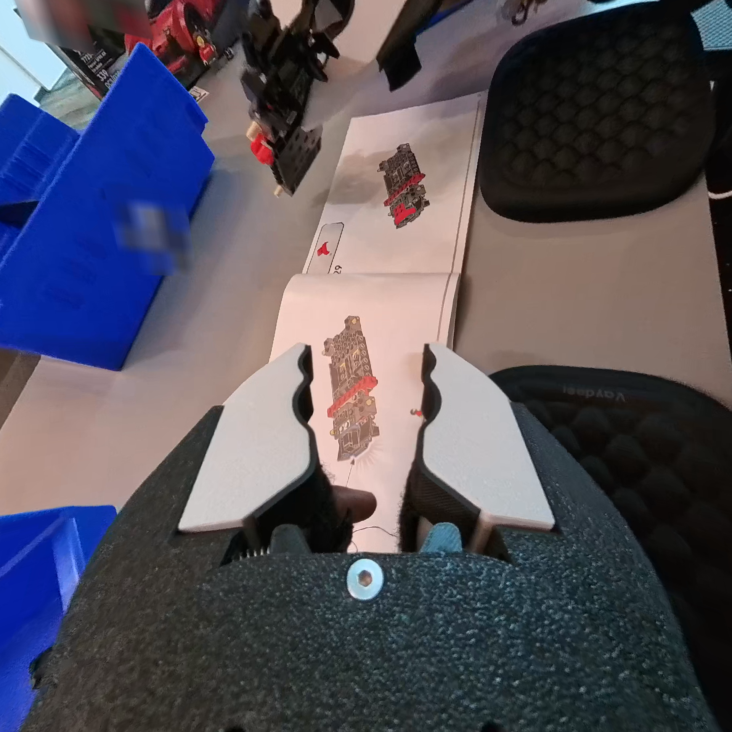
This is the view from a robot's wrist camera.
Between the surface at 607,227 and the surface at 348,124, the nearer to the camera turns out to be the surface at 607,227.
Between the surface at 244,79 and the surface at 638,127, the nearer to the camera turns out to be the surface at 244,79.
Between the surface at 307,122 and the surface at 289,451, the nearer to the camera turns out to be the surface at 289,451.
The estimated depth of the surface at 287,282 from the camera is 10.2 in.
